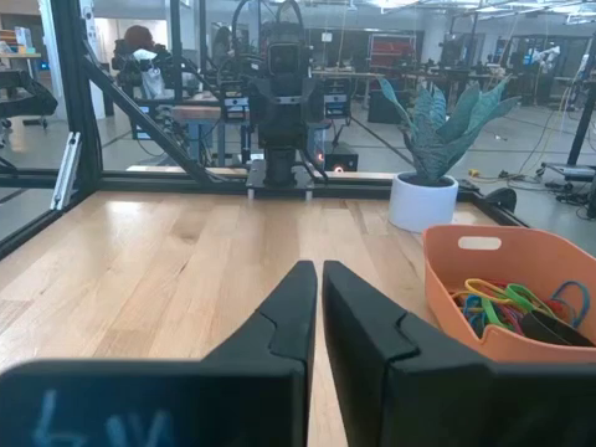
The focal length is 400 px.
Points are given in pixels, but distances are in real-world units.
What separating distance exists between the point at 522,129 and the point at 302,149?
400.9 cm

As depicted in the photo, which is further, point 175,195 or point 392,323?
point 175,195

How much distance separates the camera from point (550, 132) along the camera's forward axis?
3.746m

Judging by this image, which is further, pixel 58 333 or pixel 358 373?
pixel 58 333

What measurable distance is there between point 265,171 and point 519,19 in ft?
12.292

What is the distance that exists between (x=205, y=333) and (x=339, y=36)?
3.240 m

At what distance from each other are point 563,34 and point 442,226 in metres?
4.068

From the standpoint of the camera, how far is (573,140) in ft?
11.926

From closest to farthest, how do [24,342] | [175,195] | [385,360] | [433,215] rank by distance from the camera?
[385,360]
[24,342]
[433,215]
[175,195]

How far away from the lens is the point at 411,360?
0.061 meters

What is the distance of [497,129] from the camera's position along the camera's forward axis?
160.32 inches

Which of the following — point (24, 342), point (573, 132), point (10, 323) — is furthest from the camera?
point (573, 132)

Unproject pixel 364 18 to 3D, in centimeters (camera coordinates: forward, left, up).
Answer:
(320.0, -52.0, 162.4)

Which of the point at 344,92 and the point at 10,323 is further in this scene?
the point at 344,92

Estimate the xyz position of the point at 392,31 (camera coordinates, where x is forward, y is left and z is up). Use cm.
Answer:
(331.9, -77.0, 156.6)

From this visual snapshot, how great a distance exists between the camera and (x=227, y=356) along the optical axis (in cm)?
5.9

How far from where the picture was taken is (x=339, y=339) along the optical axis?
0.089 metres

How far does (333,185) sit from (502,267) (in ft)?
1.248

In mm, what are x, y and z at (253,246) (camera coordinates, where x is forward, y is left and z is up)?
(559, 62, -32)

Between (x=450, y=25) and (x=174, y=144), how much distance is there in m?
3.377

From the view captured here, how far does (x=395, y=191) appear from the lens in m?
0.640

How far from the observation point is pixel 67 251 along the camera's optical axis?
51.4 centimetres

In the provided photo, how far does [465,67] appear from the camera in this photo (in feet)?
11.565
